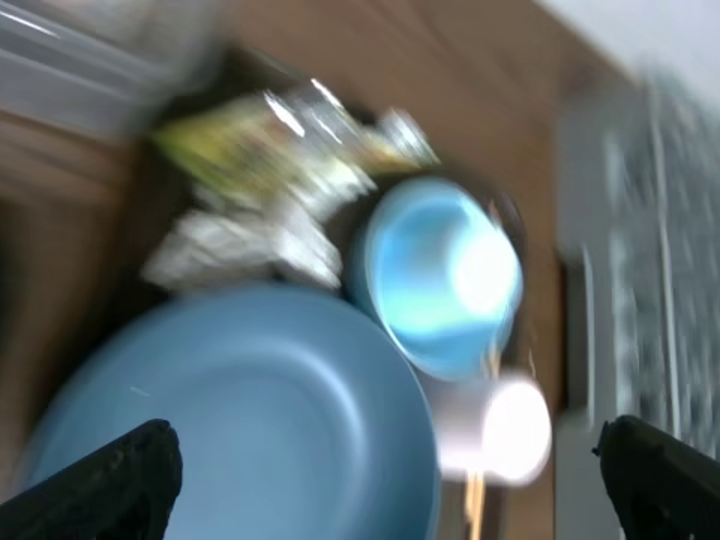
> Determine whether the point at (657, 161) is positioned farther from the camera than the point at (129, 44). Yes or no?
Yes
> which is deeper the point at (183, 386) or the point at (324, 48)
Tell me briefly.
The point at (324, 48) is deeper.
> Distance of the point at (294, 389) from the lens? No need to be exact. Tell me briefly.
Looks like 30 cm.
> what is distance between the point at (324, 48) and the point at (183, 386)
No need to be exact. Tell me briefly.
Roughly 25 cm in a straight line.
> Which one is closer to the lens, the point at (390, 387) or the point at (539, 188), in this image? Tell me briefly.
The nearer one is the point at (390, 387).
